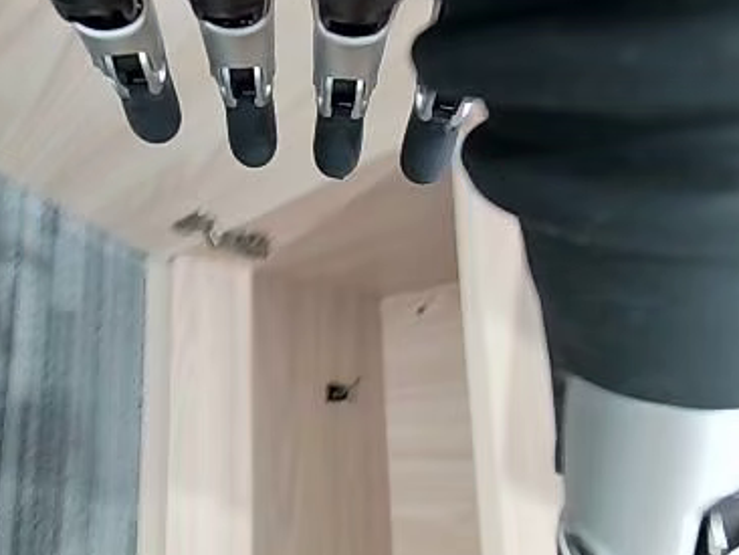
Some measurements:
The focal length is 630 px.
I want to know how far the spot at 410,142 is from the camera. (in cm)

16.0

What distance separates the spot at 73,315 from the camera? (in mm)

645

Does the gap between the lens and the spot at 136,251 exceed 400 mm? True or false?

true

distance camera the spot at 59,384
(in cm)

62.1

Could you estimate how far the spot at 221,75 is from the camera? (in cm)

15.9

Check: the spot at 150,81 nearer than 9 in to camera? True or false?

true

